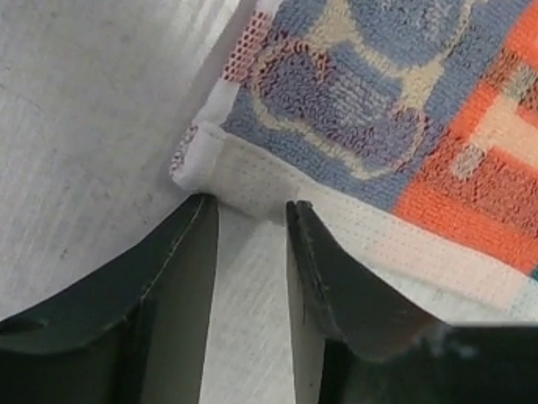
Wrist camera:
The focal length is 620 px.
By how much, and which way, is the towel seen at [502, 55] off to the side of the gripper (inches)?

right 2.6 in

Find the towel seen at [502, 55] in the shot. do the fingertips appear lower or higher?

lower

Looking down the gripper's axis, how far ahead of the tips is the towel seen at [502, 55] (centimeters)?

approximately 3.9 cm

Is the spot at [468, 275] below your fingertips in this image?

yes

